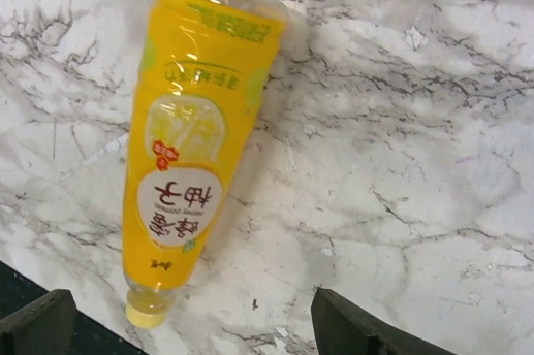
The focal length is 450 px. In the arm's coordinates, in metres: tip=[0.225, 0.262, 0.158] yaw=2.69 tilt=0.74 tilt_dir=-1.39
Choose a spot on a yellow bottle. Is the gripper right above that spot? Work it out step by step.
Yellow bottle: pixel (215, 30)
Where the gripper would land: (309, 209)
Gap right in the image ≈ -0.028 m
Gap up in the image ≈ 0.093 m
Image right, in the arm's axes = (cos(yaw), sin(yaw)) = (cos(2.69), sin(2.69)) = (-0.900, 0.436)
Image up, in the arm's axes = (-sin(yaw), cos(yaw)) = (-0.436, -0.900)
Move = gap right × image right + gap up × image up = -0.028 × (-0.900, 0.436) + 0.093 × (-0.436, -0.900) = (-0.015, -0.096) m
Target = tip + move = (0.225, 0.262) + (-0.015, -0.096) = (0.210, 0.166) m
Distance to move = √((-0.015)² + (-0.096)²) = 0.097 m
Lined up (within 0.02 m)? 0.097 ≥ 0.02, so no
